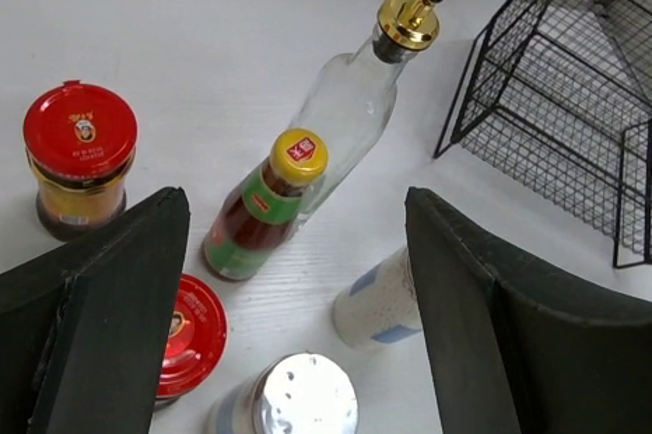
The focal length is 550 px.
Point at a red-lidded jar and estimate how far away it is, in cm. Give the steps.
Position in the image: (79, 123)
Edges: (30, 167), (135, 148)
Apparent size = sqrt((135 - 30)**2 + (167 - 148)**2) = 107 px
True size ~ 6.2 cm
Depth = focal length * true size / apparent size = 550 * 6.2 / 107 = 31.9 cm
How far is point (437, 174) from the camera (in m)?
0.591
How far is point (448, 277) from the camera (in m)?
0.103
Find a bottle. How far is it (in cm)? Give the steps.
Position in the image: (255, 220)
Edges: (241, 182), (292, 226)
Apparent size = sqrt((292 - 241)**2 + (226 - 182)**2) = 67 px
True size ~ 4.5 cm
Depth = focal length * true size / apparent size = 550 * 4.5 / 67 = 36.9 cm
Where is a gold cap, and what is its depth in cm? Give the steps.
Position in the image: (300, 157)
Edges: (279, 136), (318, 176)
Apparent size = sqrt((318 - 279)**2 + (176 - 136)**2) = 56 px
True size ~ 3.2 cm
Depth = focal length * true size / apparent size = 550 * 3.2 / 56 = 31.4 cm
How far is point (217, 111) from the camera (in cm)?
53.3
